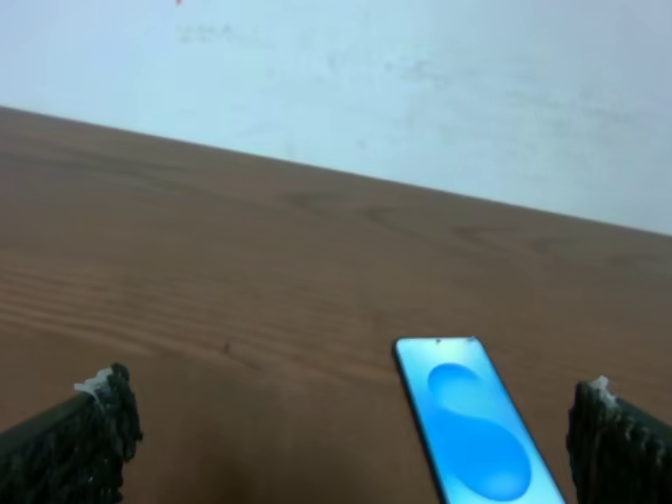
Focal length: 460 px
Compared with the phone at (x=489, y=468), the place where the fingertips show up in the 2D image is higher.
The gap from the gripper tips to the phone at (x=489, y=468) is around 22.0 cm.
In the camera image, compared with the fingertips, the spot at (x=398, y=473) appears lower.
